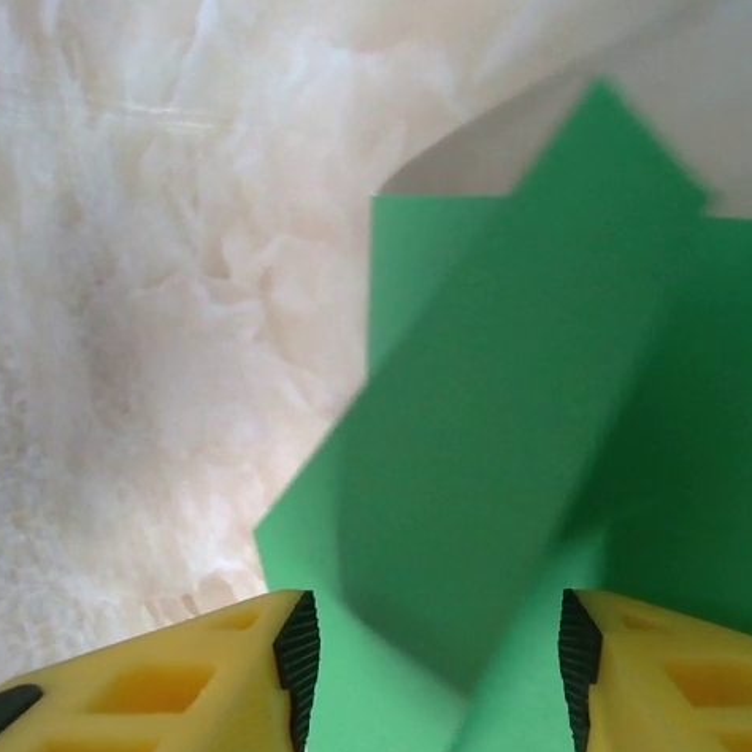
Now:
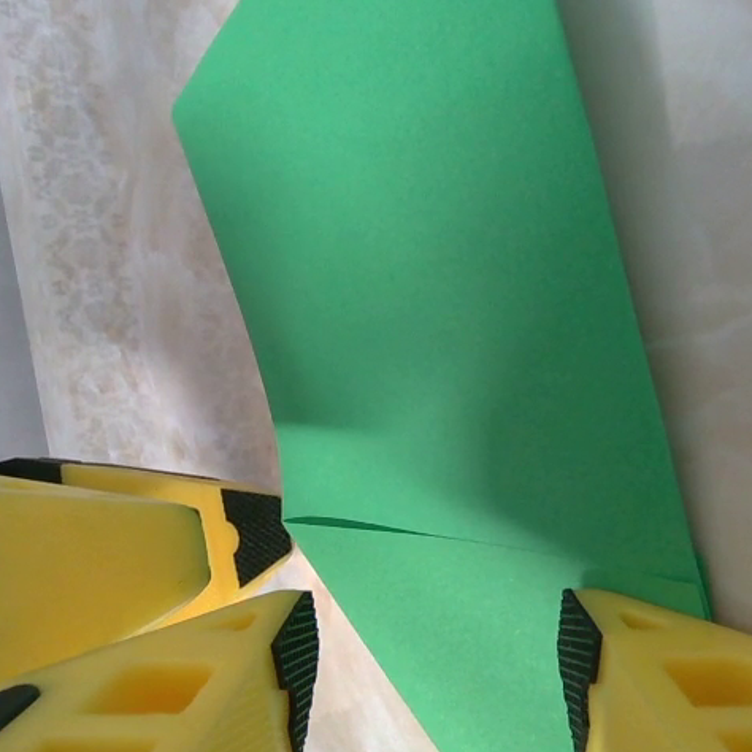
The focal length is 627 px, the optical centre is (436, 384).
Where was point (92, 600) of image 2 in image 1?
out of view
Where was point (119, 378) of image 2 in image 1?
[27, 559]
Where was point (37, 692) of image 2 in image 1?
on the gripper
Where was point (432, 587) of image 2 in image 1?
hidden
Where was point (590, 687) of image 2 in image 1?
on the gripper
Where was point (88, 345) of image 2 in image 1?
out of view
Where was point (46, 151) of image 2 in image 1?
out of view
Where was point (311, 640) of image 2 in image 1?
on the gripper
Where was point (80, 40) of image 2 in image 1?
out of view
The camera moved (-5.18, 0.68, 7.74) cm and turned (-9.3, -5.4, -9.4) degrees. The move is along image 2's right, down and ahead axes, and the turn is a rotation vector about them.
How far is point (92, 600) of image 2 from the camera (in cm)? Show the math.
Same point in image 1: out of view, so can't triangulate
Depth ≈ 9.3 cm
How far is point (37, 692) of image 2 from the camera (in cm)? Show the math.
Same point in image 1: it moves with the camera, so can't triangulate
Depth ≈ 6.4 cm
